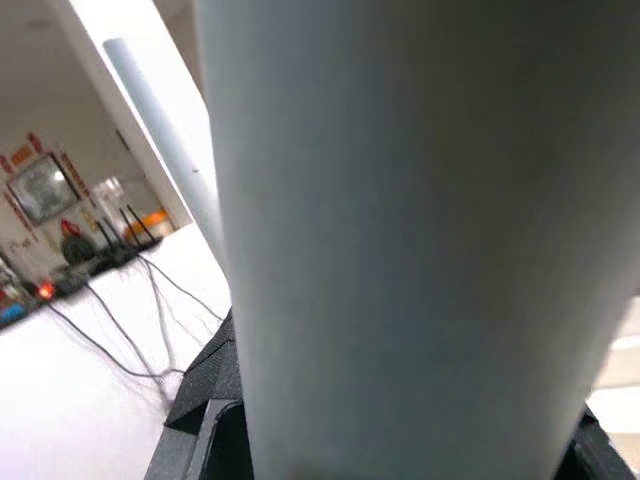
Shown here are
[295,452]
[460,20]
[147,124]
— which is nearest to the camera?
[460,20]

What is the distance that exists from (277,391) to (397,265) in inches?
1.13

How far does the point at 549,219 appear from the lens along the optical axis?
0.047m

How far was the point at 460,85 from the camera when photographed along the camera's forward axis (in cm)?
4.3

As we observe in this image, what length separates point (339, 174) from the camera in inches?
1.85

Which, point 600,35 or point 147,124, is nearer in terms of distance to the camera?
point 600,35

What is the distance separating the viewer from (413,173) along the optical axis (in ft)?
0.150

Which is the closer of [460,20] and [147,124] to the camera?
[460,20]

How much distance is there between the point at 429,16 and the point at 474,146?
0.048 feet

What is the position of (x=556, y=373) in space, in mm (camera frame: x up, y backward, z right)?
(-19, -55, 32)

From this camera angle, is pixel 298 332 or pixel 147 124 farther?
pixel 147 124

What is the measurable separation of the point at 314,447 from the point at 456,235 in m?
0.039

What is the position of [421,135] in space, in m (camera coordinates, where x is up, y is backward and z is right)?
(0.011, -0.045, 0.011)

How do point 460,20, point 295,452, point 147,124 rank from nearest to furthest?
point 460,20
point 295,452
point 147,124

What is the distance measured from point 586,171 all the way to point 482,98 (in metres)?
0.015

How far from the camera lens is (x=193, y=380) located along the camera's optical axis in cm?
7.4

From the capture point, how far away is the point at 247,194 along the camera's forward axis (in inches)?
2.08

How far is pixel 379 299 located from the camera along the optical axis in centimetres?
5.0

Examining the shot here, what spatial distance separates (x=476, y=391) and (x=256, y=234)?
36 millimetres

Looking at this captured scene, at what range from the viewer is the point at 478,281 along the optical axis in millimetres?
49

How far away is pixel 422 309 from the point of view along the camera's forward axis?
0.164 feet

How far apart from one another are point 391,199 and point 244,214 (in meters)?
0.020

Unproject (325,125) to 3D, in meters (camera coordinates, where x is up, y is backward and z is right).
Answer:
(0.013, -0.046, 0.000)
